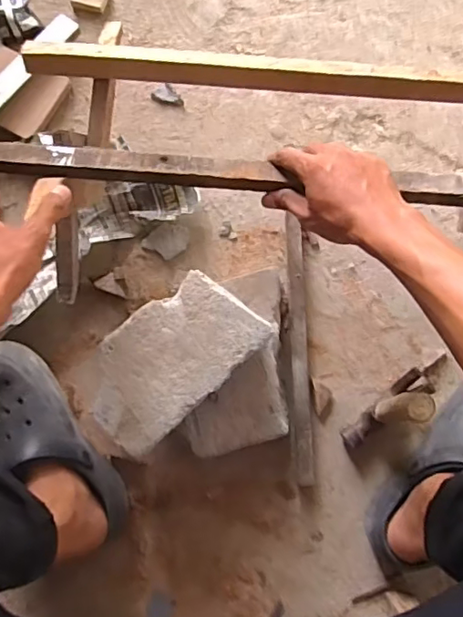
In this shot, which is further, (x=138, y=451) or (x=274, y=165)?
(x=138, y=451)

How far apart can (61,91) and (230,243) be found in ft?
1.131

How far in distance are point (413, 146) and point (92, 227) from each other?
1.586 ft

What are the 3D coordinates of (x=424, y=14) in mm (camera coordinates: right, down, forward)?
(302, -462, 810)

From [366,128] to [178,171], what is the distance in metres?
0.400

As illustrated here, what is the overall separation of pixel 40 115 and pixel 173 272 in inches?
12.21

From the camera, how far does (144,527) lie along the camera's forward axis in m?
0.728

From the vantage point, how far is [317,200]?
468mm

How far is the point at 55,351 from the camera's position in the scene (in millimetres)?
749

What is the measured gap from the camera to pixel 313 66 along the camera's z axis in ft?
2.058

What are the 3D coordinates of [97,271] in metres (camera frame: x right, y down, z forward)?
(-0.186, -0.056, 0.764)

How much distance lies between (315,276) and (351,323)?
0.080 metres

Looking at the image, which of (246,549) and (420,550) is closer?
(420,550)

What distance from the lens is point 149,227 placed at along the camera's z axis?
2.522 feet

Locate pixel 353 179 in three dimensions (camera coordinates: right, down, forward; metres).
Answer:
(0.103, -0.112, 0.457)

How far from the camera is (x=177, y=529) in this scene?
2.407 feet

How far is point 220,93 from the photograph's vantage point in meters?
0.802

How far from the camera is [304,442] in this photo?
723mm

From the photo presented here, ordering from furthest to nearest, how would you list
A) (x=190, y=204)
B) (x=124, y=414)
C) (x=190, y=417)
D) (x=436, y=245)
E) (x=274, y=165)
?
(x=190, y=204), (x=190, y=417), (x=124, y=414), (x=274, y=165), (x=436, y=245)

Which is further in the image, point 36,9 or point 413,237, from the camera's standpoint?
point 36,9

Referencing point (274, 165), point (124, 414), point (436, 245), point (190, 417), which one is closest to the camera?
point (436, 245)

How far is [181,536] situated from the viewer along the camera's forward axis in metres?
0.734

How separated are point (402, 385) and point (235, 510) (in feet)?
0.866
